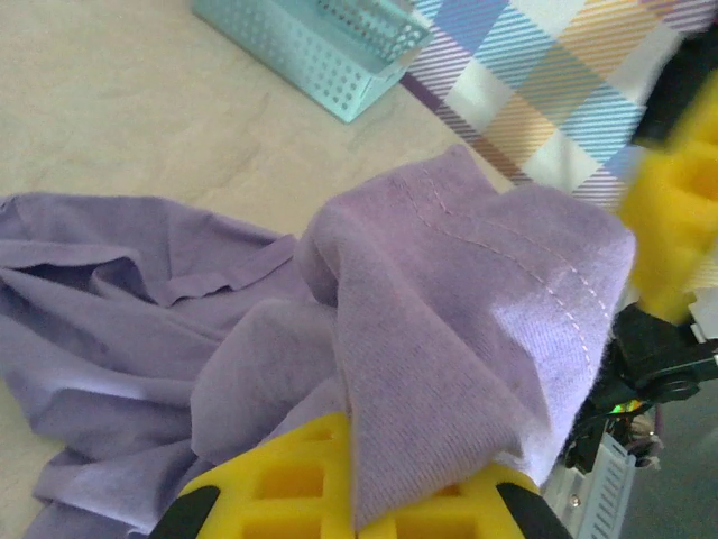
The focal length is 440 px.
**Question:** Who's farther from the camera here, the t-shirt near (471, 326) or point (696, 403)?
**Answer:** point (696, 403)

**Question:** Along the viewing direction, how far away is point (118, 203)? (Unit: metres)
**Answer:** about 0.37 metres

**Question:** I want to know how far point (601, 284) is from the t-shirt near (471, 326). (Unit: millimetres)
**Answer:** about 26 millimetres

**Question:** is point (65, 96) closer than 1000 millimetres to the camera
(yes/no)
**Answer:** yes

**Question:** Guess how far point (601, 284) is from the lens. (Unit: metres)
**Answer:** about 0.08 metres

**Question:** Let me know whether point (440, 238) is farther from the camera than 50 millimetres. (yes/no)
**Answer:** yes

